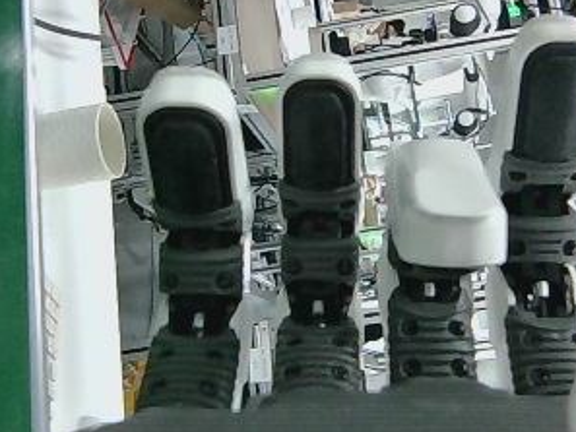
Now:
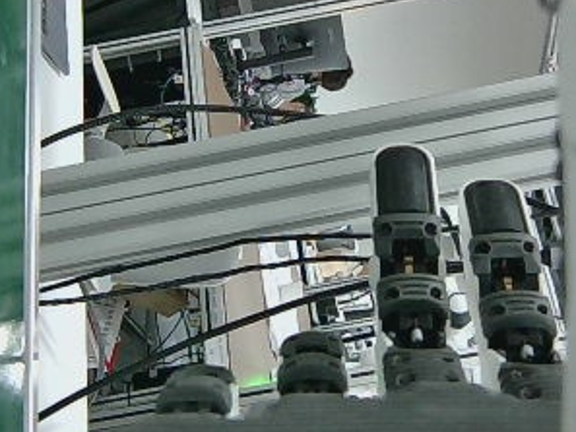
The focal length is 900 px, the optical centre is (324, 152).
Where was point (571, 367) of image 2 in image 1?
on the gripper
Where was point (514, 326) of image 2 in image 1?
moved
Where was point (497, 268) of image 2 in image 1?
moved
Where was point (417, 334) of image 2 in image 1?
moved
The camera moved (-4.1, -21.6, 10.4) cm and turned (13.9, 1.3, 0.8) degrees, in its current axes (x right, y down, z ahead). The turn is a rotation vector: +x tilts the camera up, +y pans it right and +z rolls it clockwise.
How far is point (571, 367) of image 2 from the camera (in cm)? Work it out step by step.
Match in image 1: it moves with the camera, so can't triangulate
Estimated depth ~ 10.2 cm
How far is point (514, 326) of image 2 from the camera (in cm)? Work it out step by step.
Match in image 1: it moved, so can't triangulate
Estimated depth ~ 22.4 cm
